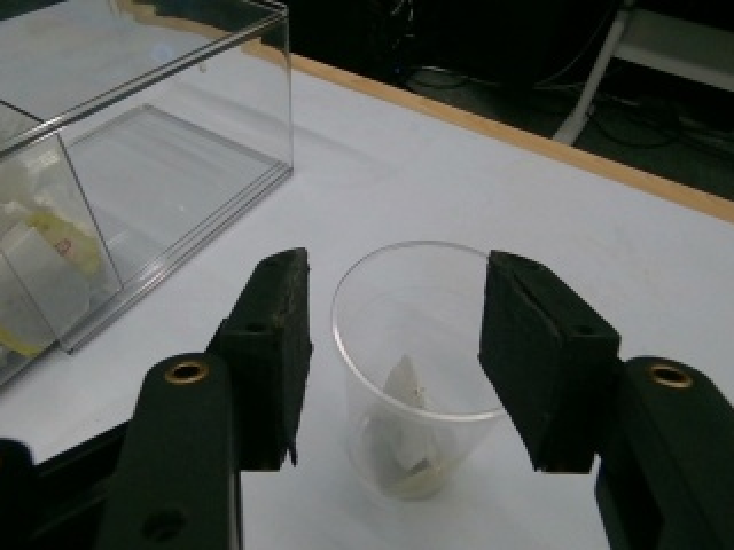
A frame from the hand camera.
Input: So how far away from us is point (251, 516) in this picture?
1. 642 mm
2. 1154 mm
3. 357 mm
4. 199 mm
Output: 4. 199 mm
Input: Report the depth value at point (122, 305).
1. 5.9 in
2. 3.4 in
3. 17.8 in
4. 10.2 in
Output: 4. 10.2 in
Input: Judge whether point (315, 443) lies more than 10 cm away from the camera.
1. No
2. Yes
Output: 2. Yes
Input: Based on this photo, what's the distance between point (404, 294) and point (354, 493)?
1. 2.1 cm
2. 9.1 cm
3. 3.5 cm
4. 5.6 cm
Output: 2. 9.1 cm
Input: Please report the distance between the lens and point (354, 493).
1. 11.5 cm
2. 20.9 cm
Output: 2. 20.9 cm
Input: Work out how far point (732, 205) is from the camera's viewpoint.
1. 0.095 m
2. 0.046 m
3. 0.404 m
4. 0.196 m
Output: 3. 0.404 m
